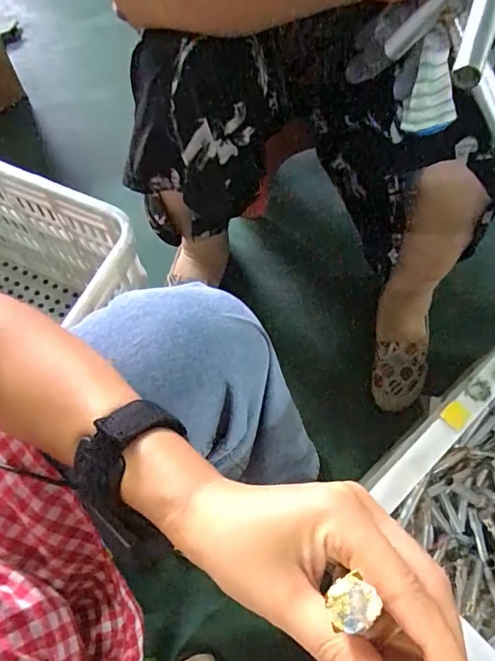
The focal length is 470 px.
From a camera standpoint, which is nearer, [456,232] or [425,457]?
[425,457]

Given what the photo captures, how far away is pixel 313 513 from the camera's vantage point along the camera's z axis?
0.181 meters

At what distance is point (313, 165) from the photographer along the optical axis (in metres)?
0.999

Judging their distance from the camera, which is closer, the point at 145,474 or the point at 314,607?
the point at 314,607

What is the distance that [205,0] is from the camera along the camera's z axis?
41.4cm

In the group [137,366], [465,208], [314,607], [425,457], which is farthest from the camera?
[465,208]

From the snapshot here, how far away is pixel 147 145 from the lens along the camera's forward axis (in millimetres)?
492

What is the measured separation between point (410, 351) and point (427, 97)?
1.541 feet

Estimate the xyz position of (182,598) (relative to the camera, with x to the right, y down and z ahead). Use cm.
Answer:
(-9.7, 39.8, 66.4)

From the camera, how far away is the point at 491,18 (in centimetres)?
22.7

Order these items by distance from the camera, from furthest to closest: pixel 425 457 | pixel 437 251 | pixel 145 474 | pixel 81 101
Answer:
pixel 81 101, pixel 437 251, pixel 425 457, pixel 145 474

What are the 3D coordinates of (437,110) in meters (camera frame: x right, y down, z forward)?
(0.142, -0.161, 0.363)

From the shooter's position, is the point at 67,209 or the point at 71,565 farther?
the point at 67,209

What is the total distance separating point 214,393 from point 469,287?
81.4 centimetres

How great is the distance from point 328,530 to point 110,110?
1088mm

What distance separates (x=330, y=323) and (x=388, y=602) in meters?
0.711

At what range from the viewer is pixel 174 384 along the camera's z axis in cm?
32.1

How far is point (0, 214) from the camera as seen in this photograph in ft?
2.470

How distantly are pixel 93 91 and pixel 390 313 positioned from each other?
833 mm

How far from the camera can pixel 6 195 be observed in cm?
68.8

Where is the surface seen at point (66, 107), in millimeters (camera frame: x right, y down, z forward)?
(-389, -474, 1098)

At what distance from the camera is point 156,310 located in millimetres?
334

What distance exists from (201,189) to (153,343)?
0.840 feet
